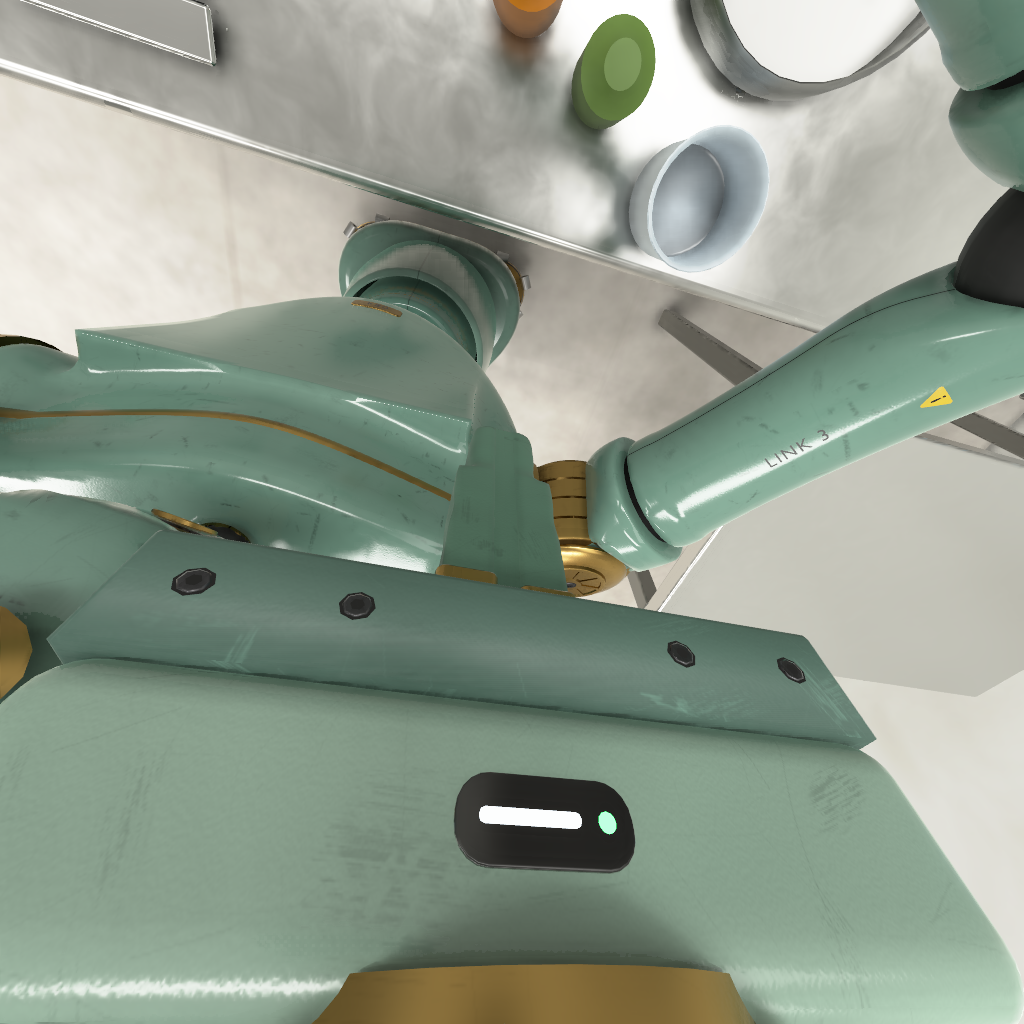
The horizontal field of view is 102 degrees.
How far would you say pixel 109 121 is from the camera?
1.04 m

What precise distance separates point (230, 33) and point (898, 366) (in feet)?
2.04

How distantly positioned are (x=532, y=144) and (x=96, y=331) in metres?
0.44

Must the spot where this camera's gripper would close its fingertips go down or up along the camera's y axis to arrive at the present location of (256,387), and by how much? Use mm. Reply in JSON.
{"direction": "up", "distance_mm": 67}

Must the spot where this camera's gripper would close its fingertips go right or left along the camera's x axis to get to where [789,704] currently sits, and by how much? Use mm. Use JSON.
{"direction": "right", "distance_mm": 48}

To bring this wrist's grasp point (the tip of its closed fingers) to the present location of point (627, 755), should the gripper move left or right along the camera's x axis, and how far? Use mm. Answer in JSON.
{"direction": "right", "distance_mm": 19}

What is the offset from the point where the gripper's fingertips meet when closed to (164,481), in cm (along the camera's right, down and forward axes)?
(-18.8, 0.4, 8.0)

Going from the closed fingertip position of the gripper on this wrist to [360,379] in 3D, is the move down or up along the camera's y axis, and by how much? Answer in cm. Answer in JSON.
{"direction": "up", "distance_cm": 8.8}

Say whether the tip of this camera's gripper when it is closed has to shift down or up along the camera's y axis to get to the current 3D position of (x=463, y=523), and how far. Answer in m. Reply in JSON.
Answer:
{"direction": "down", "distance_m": 0.024}

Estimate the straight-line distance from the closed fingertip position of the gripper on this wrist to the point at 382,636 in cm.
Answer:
10.4

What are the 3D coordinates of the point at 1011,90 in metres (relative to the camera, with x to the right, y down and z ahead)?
(0.174, -0.147, 0.145)

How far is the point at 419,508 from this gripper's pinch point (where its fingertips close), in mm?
138

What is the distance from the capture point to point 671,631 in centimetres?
7.0

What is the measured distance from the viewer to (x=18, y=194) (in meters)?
1.12

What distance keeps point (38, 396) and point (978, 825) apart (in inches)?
102.51

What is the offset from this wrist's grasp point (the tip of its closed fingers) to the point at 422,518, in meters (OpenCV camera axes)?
(-0.053, 0.025, 0.120)

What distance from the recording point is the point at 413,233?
38.68 inches

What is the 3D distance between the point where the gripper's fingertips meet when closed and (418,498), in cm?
14.4

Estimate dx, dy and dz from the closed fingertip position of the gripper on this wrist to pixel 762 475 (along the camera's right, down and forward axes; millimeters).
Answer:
(154, -1, 96)

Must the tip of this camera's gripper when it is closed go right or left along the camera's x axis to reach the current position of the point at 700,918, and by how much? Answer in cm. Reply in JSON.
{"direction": "right", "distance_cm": 2.3}
